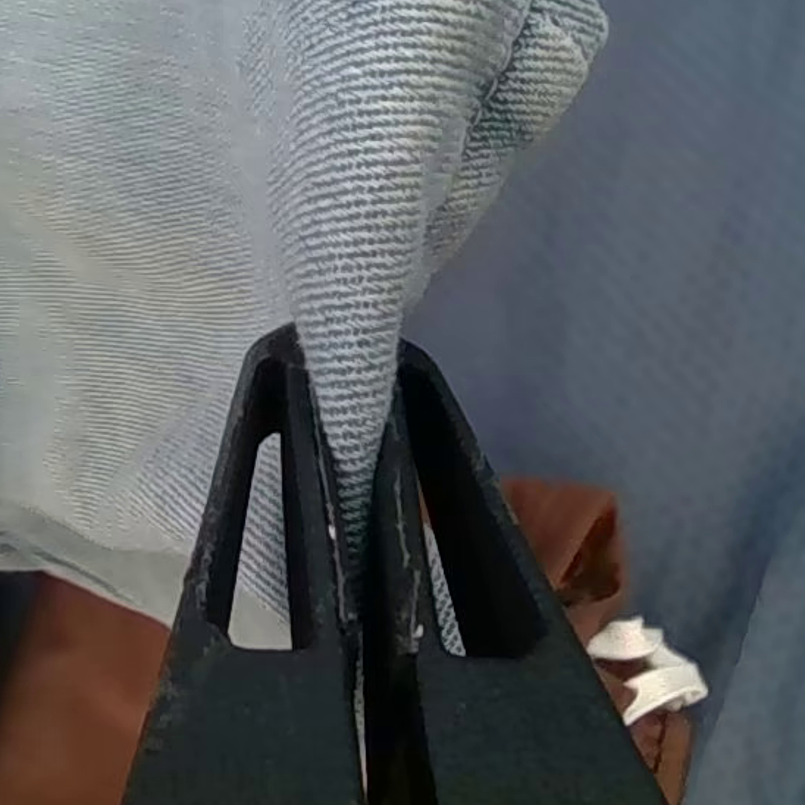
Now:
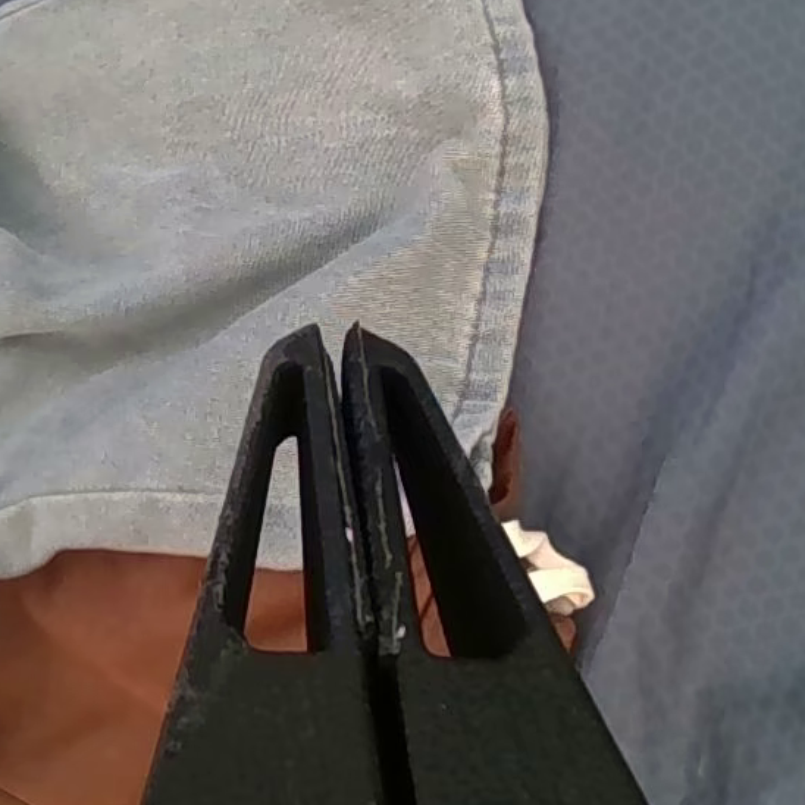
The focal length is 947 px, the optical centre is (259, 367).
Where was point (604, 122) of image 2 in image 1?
[701, 230]
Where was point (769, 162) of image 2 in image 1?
out of view
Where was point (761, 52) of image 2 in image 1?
out of view
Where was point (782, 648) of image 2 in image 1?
out of view
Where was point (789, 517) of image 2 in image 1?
out of view
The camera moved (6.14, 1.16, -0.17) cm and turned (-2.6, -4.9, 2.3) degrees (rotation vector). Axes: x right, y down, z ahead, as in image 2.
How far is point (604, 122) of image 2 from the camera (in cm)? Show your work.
In image 1: (701, 230)
Lens distortion: small
Corrected for the turn = (701, 230) rotated by (2.6, 4.9, -2.3) degrees = (801, 158)
Parallax in x = 801 - 604 = 197 px
Pixels from centre = 801 - 259 = 542 px
Depth = (focal length * move right - pixels from centre * move ahead) / parallax = (947 * 6.14 - 542 * (-0.17)) / 197 = (5814.58 - (-92.14)) / 197 = 5906.72 / 197 = 30.0 cm
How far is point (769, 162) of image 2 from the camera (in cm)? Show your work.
In image 1: out of view, so can't triangulate
Estimated depth ~ 27.3 cm
